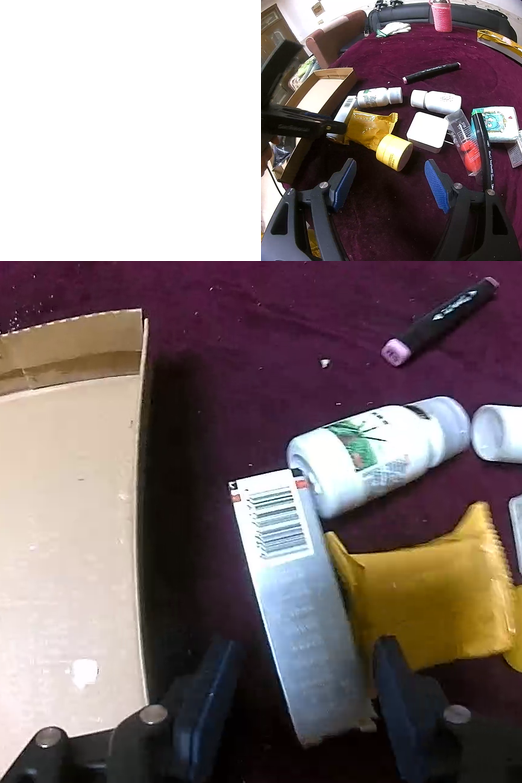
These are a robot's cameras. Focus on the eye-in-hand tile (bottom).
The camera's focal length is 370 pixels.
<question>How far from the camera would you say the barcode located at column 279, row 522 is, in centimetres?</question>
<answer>12.8 cm</answer>
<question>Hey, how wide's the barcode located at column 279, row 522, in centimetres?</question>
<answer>1.7 cm</answer>
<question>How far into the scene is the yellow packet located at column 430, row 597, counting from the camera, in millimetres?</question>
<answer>134 mm</answer>
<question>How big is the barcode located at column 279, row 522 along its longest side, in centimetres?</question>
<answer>2.4 cm</answer>
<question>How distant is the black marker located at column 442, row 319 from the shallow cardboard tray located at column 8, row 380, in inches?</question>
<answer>10.0 in</answer>
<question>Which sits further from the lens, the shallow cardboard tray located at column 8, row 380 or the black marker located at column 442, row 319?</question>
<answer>the black marker</answer>
